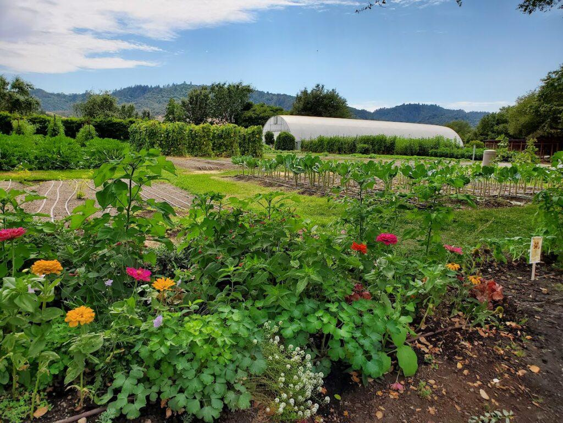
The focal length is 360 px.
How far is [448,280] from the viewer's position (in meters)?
2.12

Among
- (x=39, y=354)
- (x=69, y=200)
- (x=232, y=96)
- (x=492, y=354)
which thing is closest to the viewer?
(x=39, y=354)

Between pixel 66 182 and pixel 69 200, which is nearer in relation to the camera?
pixel 69 200

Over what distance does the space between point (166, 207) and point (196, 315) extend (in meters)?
0.63

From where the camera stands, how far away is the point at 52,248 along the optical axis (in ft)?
7.04

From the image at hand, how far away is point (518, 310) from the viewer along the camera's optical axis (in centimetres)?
259

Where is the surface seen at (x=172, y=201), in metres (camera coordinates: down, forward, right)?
(-0.19, 6.71, -2.04)

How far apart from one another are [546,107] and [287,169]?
88.4ft

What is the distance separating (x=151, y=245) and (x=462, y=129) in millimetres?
64594

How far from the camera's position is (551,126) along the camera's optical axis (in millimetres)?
29734

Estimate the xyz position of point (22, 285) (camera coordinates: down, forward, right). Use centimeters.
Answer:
(28, 137, -99)

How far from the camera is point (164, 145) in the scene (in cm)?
1806

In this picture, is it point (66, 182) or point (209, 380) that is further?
point (66, 182)

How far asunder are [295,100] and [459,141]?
1184 inches

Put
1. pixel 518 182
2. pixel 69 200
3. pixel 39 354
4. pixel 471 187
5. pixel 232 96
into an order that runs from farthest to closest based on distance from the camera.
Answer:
pixel 232 96 → pixel 471 187 → pixel 518 182 → pixel 69 200 → pixel 39 354

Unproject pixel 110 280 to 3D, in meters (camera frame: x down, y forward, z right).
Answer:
(0.35, 1.82, -0.87)

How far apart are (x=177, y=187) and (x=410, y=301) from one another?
742cm

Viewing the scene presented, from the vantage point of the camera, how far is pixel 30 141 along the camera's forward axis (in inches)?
517

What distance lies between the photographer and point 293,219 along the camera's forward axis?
2.32 m

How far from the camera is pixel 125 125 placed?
27.9 meters

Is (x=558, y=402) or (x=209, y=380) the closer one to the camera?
(x=209, y=380)

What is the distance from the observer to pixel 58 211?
222 inches

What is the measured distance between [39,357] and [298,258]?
136 cm
